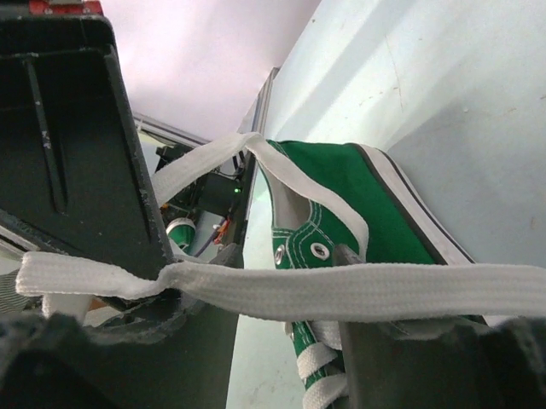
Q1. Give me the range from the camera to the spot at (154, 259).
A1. ~0.10 meters

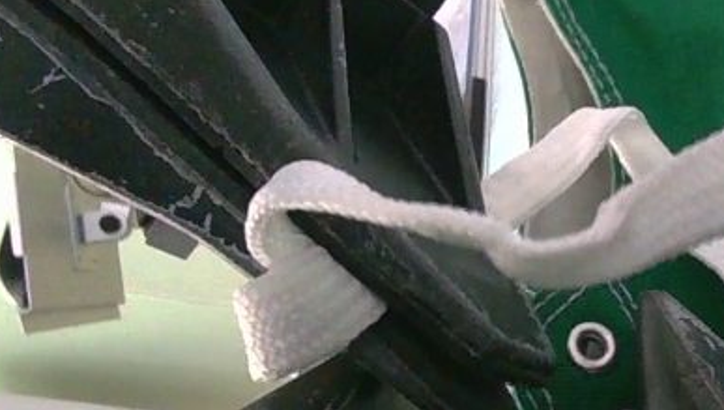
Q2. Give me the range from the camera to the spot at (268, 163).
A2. ~0.10 meters

